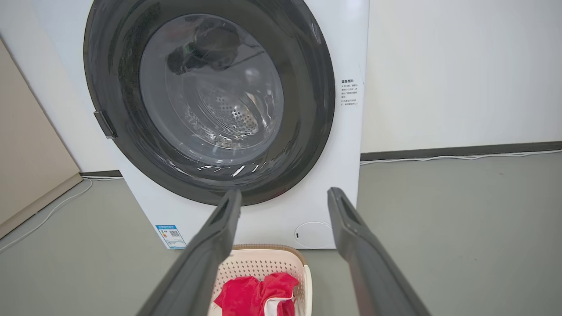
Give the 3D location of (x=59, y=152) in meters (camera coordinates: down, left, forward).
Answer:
(-0.129, 1.297, 1.225)

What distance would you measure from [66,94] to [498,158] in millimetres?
2117

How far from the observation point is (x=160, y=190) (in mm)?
581

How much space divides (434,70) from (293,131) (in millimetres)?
841

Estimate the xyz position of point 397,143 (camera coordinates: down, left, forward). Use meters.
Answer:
(-0.159, -0.595, 1.094)

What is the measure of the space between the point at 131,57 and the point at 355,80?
42.7cm

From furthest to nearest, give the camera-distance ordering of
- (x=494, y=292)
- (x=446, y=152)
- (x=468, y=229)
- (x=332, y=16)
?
(x=446, y=152) > (x=468, y=229) > (x=494, y=292) > (x=332, y=16)

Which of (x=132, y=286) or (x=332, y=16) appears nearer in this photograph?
(x=332, y=16)

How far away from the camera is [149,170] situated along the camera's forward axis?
523 mm

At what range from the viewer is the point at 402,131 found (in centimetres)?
105.9

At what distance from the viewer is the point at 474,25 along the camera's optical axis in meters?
0.79

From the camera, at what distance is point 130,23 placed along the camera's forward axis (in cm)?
36.7

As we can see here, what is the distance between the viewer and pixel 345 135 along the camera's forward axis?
455 millimetres

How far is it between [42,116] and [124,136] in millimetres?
1201

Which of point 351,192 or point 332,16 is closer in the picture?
point 332,16

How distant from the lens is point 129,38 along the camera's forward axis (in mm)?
384

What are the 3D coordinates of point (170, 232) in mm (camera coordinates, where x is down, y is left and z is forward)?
(181, 346, 676)

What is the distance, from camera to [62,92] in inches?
42.52

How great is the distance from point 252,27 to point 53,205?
4.952ft

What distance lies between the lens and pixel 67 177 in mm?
1261

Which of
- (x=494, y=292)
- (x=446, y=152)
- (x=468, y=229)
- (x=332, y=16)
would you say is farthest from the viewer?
(x=446, y=152)

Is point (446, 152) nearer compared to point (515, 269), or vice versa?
point (515, 269)

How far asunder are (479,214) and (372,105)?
59.7 centimetres
